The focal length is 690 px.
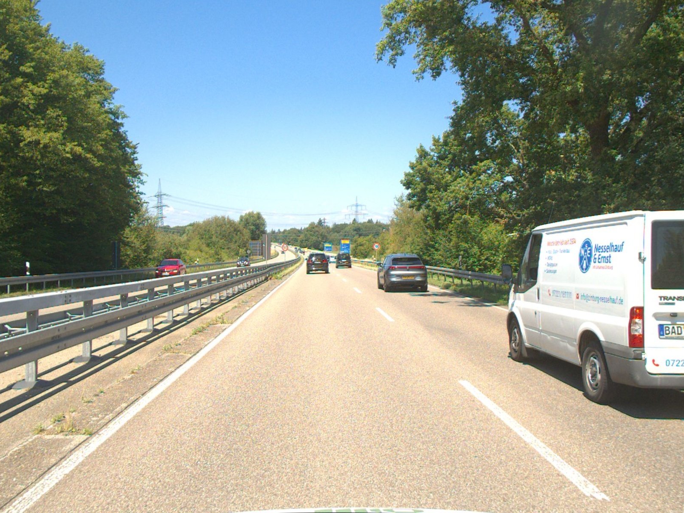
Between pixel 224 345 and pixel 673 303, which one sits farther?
pixel 224 345

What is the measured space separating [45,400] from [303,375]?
120 inches

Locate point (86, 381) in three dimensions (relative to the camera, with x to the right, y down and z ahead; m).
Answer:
(-3.10, 1.45, 8.35)

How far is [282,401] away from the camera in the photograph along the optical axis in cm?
721

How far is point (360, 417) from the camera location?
21.4 ft

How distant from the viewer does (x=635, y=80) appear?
59.3 feet

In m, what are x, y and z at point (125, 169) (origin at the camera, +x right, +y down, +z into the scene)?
(-13.23, -5.04, 41.92)

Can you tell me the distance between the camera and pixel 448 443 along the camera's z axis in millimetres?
5642

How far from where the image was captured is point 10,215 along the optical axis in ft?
112

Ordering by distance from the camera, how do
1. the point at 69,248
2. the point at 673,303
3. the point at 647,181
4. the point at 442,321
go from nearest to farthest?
the point at 673,303 < the point at 442,321 < the point at 647,181 < the point at 69,248

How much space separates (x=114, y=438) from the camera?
573cm

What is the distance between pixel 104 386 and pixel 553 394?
510 cm

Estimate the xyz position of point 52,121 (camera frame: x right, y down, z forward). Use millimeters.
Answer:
(-14254, -6344, 33770)

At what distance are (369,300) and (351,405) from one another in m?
16.2

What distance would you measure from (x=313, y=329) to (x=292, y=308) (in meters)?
5.47

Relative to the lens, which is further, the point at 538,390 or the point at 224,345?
the point at 224,345

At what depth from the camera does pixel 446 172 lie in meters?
53.7

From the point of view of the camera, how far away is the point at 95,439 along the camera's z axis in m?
5.70

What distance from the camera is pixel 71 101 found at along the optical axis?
123 feet

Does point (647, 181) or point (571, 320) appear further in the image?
point (647, 181)

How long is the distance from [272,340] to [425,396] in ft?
18.2

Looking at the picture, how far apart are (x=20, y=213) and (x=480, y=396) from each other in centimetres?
3212

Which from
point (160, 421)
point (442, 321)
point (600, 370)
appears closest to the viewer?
point (160, 421)
